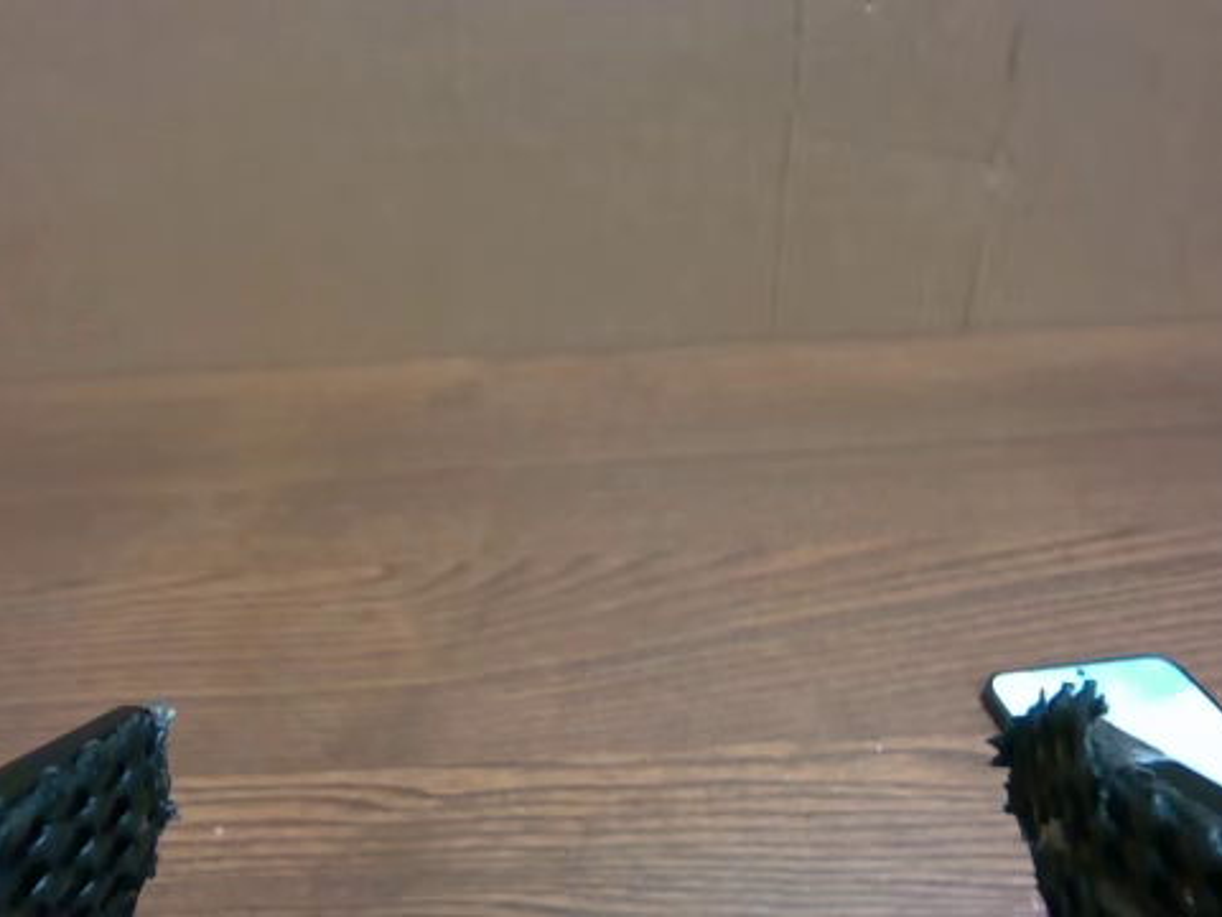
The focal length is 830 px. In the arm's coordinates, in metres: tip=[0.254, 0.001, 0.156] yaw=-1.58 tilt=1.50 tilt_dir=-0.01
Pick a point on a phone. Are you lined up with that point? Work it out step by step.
Phone: at (1167, 711)
Spot straight below the gripper: below the image
Error right in the image ~ 0.209 m
Error up in the image ~ 0.142 m
Image right, in the arm's axes = (cos(yaw), sin(yaw)) = (cos(-1.58), sin(-1.58)) = (-0.009, -1.000)
Image up, in the arm's axes = (-sin(yaw), cos(yaw)) = (1.000, -0.009)
Move = error right * image right + error up * image up = 0.209 * (-0.009, -1.000) + 0.142 * (1.000, -0.009) = (0.140, -0.210) m
Goal = tip + move = (0.254, 0.001) + (0.140, -0.210) = (0.394, -0.209) m
Length of the move = sqrt(0.140**2 + (-0.210)**2) = 0.252 m
Lined up (within 0.02 m)? 0.252 >= 0.02, so no
